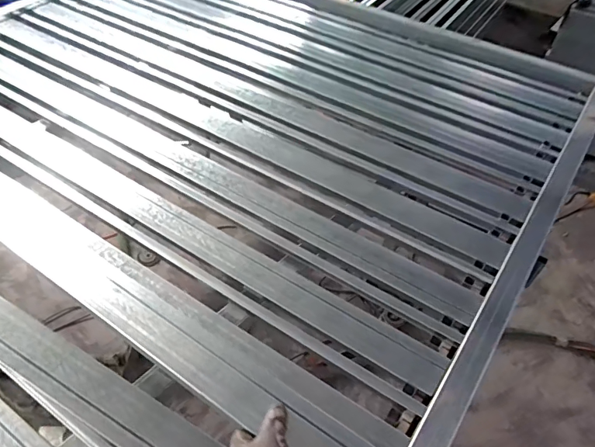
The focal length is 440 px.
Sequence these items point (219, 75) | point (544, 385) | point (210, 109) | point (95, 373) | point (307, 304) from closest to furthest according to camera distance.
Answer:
point (95, 373) → point (307, 304) → point (210, 109) → point (219, 75) → point (544, 385)

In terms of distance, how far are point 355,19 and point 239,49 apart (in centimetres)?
64.3

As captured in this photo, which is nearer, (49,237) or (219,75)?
(49,237)

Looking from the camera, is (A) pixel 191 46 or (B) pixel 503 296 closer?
(B) pixel 503 296

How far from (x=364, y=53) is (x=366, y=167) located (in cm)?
71.0

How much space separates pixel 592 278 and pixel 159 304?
2.114m

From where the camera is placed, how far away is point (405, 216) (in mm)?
1049

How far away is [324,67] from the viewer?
151.7cm

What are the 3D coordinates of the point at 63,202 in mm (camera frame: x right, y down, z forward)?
(-531, -43, 1010)

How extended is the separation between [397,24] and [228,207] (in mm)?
1425

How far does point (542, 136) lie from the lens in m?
1.263

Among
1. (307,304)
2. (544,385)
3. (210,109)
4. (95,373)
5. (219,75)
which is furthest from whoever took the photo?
(544,385)

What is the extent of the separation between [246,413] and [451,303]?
0.467 metres

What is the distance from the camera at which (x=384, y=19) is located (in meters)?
2.022

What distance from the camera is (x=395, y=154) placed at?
3.858 feet

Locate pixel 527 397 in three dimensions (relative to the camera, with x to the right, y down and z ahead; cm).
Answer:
(83.5, 63.6, 156.1)

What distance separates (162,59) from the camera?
1.536m

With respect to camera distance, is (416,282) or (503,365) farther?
(503,365)

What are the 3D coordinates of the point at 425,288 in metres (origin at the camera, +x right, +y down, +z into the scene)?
(0.244, 0.126, 0.839)

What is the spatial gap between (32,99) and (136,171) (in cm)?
50.3

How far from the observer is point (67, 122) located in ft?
4.027

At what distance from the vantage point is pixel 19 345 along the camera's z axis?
666 millimetres

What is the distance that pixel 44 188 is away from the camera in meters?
1.044
